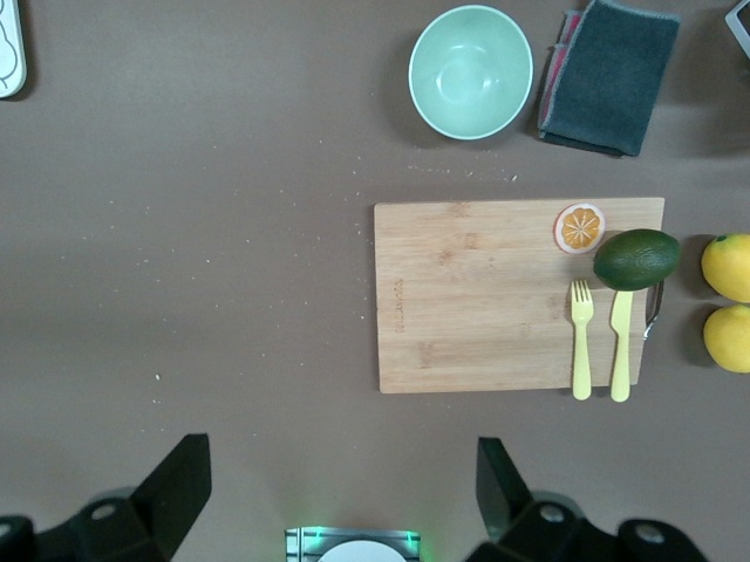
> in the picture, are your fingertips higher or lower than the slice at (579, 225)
In the picture, the fingertips appear lower than the slice at (579, 225).
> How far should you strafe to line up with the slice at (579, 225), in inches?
That's 9.5 in right.
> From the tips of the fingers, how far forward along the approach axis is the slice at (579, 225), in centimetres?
Still 35.5 cm.
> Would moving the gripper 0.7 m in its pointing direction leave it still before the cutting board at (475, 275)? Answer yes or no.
No
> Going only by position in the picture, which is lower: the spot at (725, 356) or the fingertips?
The fingertips are lower in the picture.
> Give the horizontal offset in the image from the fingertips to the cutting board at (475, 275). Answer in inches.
About 5.0 in right, I think.
